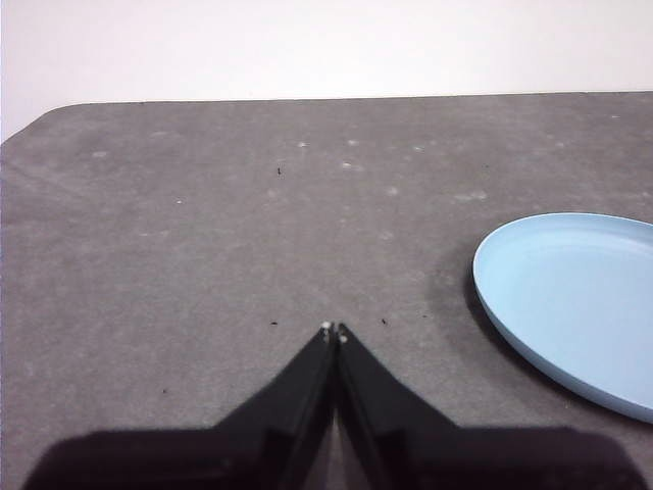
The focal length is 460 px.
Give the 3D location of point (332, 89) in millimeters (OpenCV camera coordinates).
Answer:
(-4, -253, 748)

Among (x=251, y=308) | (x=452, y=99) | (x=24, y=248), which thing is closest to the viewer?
(x=251, y=308)

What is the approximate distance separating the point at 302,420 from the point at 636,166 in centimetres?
59.1

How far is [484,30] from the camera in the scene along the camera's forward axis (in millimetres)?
722

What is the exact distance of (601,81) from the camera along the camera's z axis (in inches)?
31.06

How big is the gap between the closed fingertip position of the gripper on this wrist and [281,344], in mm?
178

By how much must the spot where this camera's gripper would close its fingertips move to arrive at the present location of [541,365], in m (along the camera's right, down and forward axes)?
(0.115, 0.038, 0.139)

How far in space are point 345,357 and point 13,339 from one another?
0.918 feet

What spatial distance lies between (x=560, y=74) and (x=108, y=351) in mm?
790

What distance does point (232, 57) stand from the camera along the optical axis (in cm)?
70.7

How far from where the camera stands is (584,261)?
36.4 centimetres

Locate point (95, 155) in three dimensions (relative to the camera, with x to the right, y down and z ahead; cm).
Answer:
(-28.0, -10.5, 54.4)

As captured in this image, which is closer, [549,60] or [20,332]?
[20,332]

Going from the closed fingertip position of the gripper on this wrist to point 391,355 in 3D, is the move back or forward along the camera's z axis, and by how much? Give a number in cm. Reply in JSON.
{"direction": "forward", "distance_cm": 16.6}

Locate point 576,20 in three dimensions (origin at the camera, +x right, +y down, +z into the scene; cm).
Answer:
(37.9, -35.2, 72.7)

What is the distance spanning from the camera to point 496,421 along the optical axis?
0.822 ft

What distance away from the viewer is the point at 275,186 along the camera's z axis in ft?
1.593

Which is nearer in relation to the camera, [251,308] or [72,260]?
[251,308]

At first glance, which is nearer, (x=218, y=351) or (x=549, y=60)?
(x=218, y=351)

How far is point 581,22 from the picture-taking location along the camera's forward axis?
0.728 metres

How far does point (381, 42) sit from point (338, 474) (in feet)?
2.143

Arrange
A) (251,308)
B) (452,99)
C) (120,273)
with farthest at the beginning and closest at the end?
(452,99) → (120,273) → (251,308)

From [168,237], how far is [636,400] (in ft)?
1.153

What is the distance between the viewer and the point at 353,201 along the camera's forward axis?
460 mm

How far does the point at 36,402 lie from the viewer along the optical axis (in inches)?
10.03

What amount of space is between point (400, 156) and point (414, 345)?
1.031 ft

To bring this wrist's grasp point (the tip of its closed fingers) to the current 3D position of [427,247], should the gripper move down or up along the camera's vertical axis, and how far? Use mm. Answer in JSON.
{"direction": "up", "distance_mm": 28}
